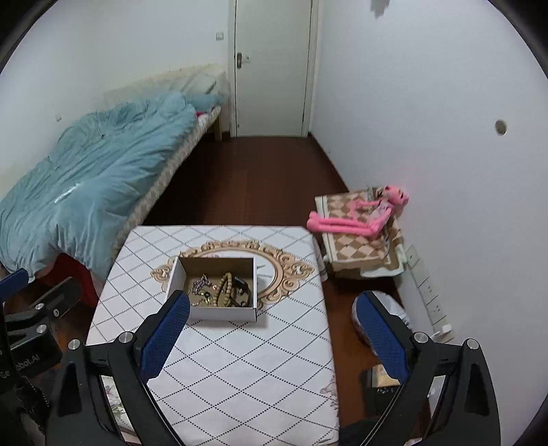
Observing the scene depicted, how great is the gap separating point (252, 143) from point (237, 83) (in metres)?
0.733

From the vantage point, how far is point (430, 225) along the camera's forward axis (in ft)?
2.121

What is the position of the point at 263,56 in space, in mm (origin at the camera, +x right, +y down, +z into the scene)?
(-101, -1860, 1640)

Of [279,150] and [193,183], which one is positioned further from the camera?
[279,150]

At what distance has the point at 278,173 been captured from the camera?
1.715 metres

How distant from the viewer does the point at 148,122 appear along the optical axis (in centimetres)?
111.2

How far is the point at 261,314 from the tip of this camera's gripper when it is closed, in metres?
0.325

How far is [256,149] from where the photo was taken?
6.810ft

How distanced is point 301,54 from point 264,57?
15.57 inches

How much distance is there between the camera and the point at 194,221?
1.272 meters

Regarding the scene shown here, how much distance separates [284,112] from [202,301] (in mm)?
2326

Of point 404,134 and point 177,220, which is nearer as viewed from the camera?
point 404,134

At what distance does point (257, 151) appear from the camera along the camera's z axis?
201.9 centimetres

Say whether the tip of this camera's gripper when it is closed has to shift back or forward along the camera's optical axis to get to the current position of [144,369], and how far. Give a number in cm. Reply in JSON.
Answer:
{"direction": "back", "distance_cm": 7.1}

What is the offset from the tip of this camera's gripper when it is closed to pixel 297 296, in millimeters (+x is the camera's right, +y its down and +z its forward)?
(53, 104, 328)

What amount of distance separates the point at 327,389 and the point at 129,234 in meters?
0.684

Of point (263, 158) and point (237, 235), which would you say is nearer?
point (237, 235)

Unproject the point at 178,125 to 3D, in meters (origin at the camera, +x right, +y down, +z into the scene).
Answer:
(-0.545, -0.620, 1.018)

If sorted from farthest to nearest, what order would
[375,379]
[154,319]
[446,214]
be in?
[375,379]
[446,214]
[154,319]

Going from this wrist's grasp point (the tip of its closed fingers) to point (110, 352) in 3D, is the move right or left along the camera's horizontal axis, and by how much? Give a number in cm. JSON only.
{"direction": "left", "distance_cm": 6.4}

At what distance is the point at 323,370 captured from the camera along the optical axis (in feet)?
1.109

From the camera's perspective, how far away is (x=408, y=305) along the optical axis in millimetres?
762

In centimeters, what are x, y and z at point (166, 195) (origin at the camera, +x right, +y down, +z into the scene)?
(-80.7, -29.0, 145.4)

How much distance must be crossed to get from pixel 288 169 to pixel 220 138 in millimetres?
1026

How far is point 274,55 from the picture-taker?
1.639 m

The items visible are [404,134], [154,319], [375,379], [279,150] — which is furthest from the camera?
[279,150]

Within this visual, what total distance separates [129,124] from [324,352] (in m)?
1.952
